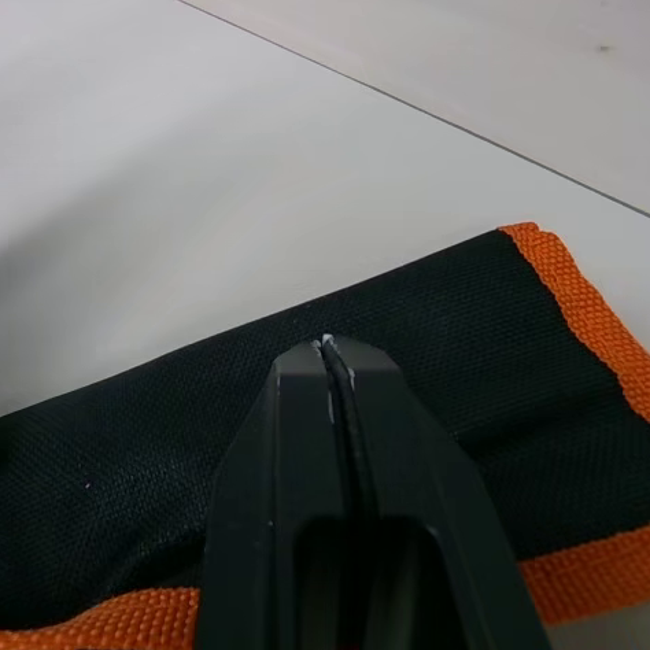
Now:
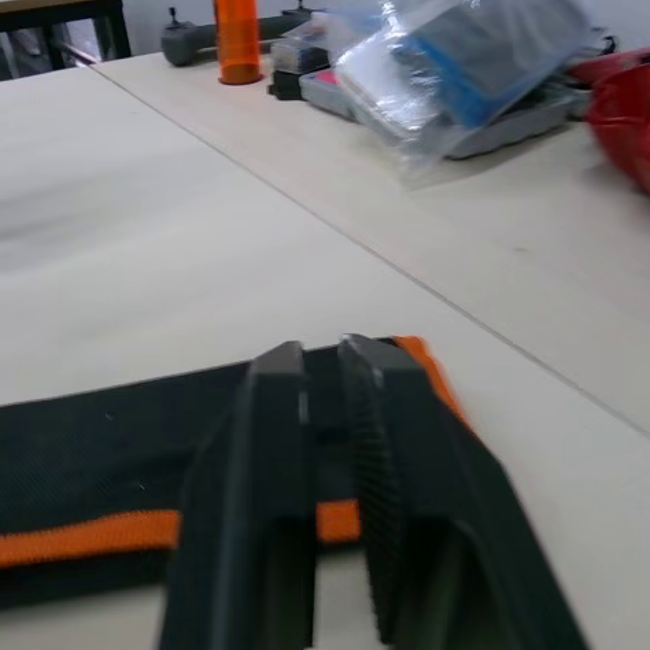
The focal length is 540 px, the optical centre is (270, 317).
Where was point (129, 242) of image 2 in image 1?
out of view
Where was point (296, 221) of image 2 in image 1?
[214, 51]
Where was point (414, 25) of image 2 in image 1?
out of view
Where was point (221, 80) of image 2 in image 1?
out of view
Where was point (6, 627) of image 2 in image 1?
out of view
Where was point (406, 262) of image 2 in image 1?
[385, 87]
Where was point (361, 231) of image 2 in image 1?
[309, 49]
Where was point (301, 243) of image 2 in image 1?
[226, 85]
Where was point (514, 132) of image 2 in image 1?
out of view
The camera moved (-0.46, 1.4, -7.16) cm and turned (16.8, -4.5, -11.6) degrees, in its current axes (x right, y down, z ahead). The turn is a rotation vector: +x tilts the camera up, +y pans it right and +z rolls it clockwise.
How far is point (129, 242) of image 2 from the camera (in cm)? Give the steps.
Match in image 1: out of view, so can't triangulate
Estimated depth ~ 28.3 cm
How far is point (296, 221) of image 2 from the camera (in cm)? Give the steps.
Match in image 1: (214, 51)
Lens distortion: small
Corrected for the turn = (214, 51) rotated by (-16.8, 4.5, 11.6) degrees = (294, 226)
Shift in y = 226 - 221 = 5 px, too small to triangulate
Estimated depth ~ 28.9 cm
